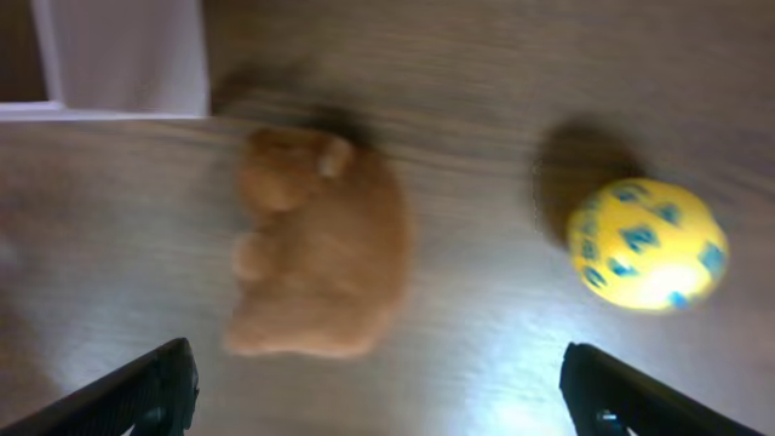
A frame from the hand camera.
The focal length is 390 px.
Q: If the gripper was sweeping leftward in the camera view to line up with the yellow letter ball and stopped now, which describes its error, stopped short or overshot?
A: overshot
Q: If the arm reached for the image centre instead of the yellow letter ball, which way would it need to shift to reach the yellow letter ball, left or right?
A: right
